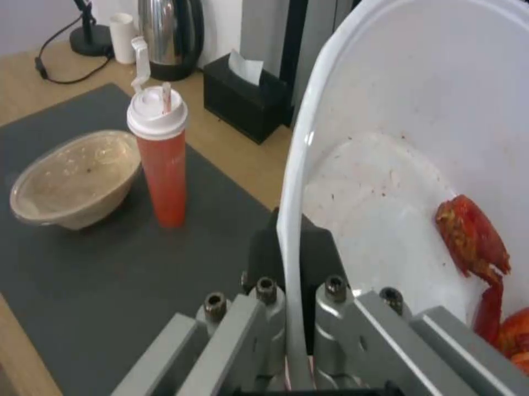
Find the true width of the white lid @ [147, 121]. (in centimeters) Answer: 8.7 centimeters
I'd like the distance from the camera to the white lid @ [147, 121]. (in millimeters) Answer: 386 millimeters
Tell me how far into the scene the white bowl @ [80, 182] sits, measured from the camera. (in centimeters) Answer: 51.9 centimeters
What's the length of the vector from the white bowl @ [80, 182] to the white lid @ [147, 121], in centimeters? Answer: 24.2 centimeters
